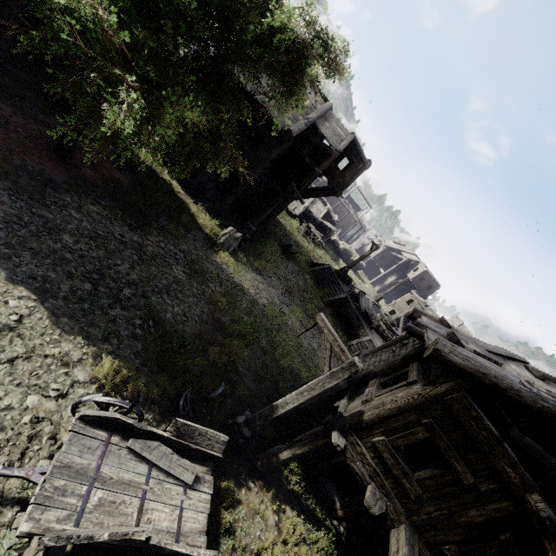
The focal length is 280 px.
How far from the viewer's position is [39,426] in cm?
482

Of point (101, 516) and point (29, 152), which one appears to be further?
point (29, 152)

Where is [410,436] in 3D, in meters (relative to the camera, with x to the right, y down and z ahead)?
(2.94, 3.52, 6.16)

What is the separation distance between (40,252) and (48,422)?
431 centimetres

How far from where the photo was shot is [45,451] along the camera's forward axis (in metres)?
4.67

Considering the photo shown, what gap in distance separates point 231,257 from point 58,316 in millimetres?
9404

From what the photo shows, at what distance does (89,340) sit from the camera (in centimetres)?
647

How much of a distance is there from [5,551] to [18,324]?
369 centimetres

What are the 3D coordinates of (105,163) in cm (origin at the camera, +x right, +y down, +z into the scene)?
(-758, -502, 1222)

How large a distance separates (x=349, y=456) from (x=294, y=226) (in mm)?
27665

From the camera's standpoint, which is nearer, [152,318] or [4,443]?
[4,443]

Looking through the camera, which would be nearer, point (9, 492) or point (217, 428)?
point (9, 492)

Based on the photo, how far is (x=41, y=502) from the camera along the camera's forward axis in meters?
3.63

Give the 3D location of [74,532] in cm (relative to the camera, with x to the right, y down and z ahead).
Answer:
(-251, 313, 343)

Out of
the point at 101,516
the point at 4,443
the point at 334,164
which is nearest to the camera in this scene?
the point at 101,516

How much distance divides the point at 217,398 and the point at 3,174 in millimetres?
8646

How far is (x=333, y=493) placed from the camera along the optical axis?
31.0 ft

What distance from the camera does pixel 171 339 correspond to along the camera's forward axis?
7.88 m

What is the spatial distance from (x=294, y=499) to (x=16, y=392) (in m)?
7.65

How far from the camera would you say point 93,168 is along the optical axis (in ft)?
37.2

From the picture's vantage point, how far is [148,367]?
7.26 m

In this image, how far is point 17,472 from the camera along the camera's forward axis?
392 centimetres

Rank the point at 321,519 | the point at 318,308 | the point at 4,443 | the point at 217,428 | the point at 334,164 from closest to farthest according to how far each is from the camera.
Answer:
the point at 4,443 < the point at 217,428 < the point at 321,519 < the point at 334,164 < the point at 318,308
